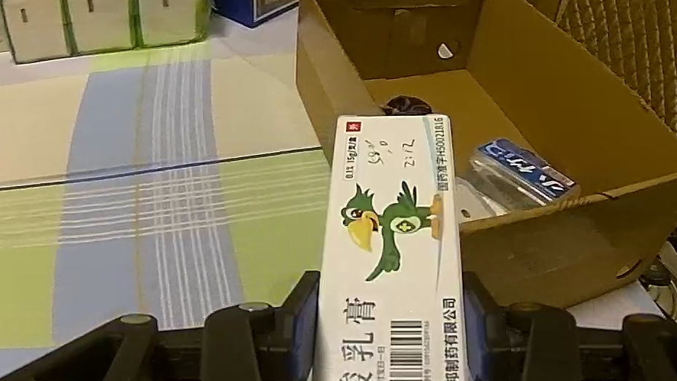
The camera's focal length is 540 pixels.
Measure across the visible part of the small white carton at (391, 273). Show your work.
True span: about 3.7 cm
Edge pixels: (321, 273), (460, 273)
Span in the image = 460 - 321 = 139 px
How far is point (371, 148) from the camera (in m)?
0.171
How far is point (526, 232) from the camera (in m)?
0.290
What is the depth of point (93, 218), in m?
0.395
